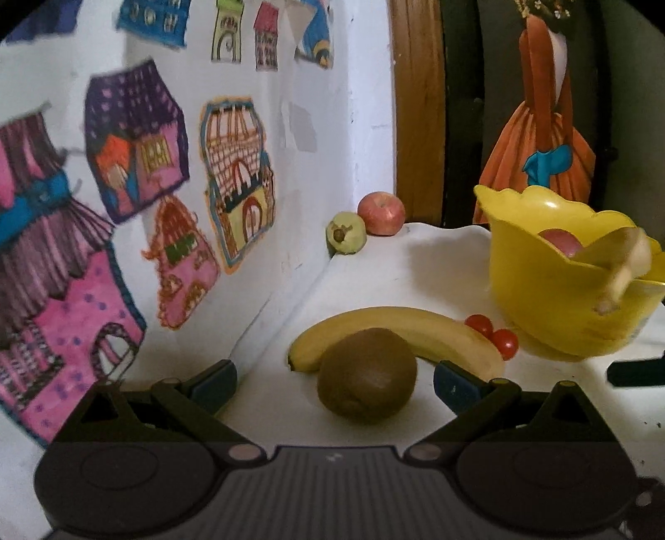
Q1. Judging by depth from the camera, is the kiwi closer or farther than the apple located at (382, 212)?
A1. Closer.

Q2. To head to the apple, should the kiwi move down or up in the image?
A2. Up.

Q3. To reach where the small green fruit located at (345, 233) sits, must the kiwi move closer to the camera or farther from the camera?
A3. Farther.

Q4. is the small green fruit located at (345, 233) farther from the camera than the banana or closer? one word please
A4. Farther.

